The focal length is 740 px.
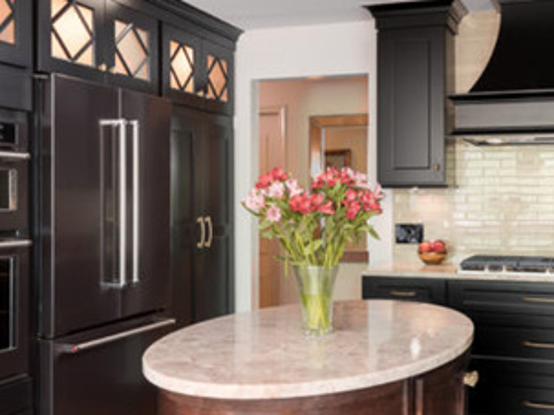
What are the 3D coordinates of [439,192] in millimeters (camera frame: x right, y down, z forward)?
(1092, -96, 4876)

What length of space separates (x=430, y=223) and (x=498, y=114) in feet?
3.18

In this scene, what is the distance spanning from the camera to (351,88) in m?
6.81

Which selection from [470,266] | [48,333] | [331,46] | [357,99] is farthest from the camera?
[357,99]

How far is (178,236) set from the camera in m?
4.61

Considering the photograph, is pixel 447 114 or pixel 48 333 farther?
pixel 447 114

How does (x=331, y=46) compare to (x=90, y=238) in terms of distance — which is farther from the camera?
(x=331, y=46)

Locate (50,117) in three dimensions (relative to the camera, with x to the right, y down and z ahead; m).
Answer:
(-1.03, -0.41, 3.51)

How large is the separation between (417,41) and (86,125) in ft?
6.82

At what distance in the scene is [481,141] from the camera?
4571mm

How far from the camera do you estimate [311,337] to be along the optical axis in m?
2.19

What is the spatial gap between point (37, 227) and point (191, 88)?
175 centimetres

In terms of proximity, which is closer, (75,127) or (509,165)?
(75,127)

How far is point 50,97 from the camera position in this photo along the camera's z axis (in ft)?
11.5

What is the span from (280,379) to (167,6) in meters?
3.40

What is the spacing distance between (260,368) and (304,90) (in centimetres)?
543

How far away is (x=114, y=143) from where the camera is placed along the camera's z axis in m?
3.87

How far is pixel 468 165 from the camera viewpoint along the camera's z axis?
4792 millimetres

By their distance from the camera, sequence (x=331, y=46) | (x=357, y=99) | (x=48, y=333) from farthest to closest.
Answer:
(x=357, y=99) → (x=331, y=46) → (x=48, y=333)

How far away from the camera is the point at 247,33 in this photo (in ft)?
18.1

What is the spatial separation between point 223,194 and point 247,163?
1.20 feet

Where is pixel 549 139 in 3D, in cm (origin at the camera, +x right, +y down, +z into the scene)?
(167, -41, 442)

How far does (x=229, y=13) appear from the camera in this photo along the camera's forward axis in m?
4.99
